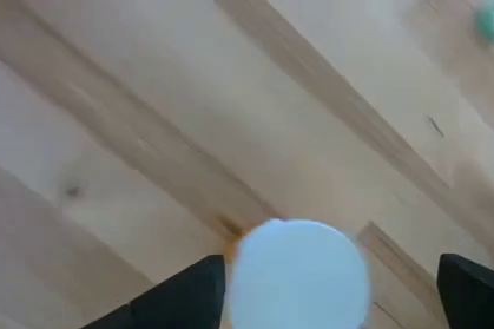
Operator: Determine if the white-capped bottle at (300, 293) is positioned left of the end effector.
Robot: yes
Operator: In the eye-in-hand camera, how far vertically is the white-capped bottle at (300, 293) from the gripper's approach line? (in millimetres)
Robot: It's 16 mm down.
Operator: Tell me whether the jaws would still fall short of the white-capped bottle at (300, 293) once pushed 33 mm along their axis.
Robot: no
